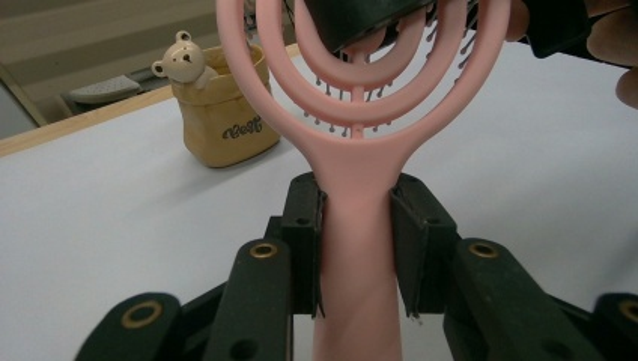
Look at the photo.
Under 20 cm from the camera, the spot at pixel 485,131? No
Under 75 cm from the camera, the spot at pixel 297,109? Yes
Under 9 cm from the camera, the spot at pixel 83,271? No
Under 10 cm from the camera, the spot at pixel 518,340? Yes
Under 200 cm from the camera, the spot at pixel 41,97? Yes
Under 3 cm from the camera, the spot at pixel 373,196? No
